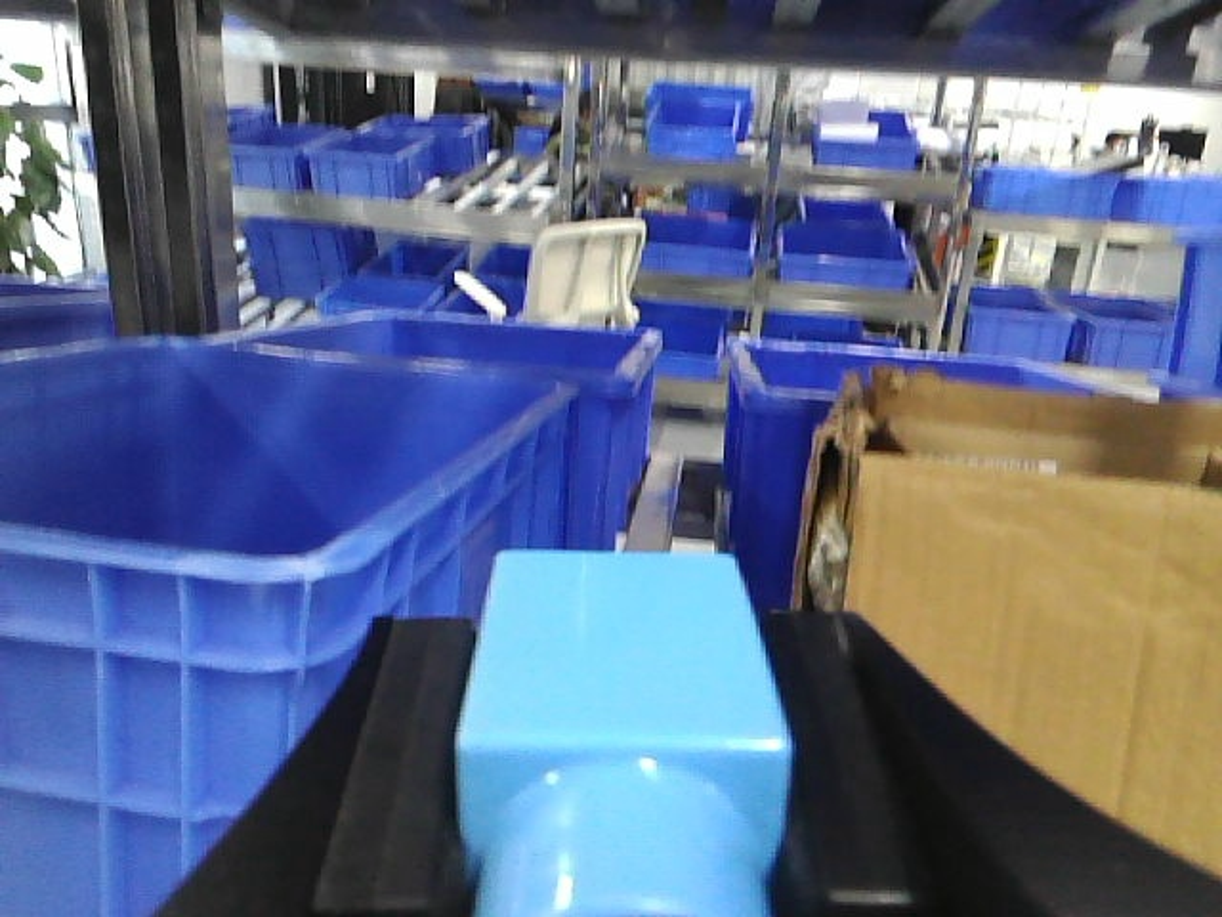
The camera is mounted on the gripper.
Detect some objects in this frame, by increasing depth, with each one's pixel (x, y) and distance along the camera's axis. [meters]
- cardboard box: [1053, 564]; 0.350 m
- blue plastic crate: [779, 392]; 0.691 m
- blue plastic crate: [199, 545]; 0.702 m
- large blue plastic bin: [611, 371]; 0.721 m

